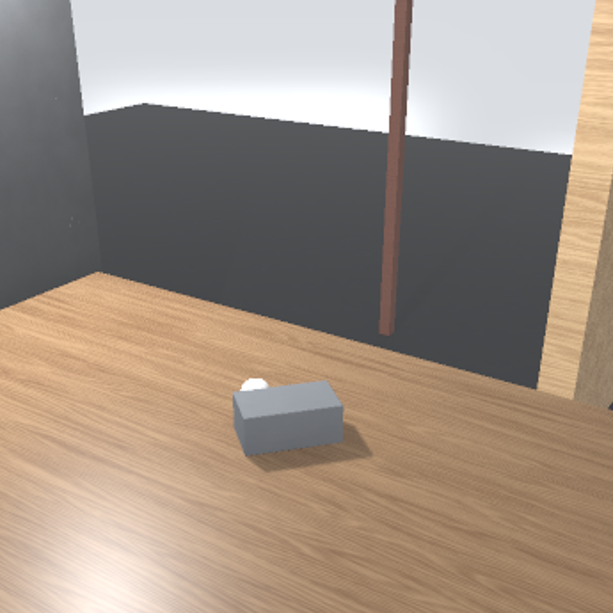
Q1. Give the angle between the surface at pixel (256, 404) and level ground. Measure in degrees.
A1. 0

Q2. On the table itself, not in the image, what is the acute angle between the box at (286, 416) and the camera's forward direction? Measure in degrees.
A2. 74

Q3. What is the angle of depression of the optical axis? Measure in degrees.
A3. 22

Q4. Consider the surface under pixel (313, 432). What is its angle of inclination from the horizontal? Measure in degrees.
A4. 90

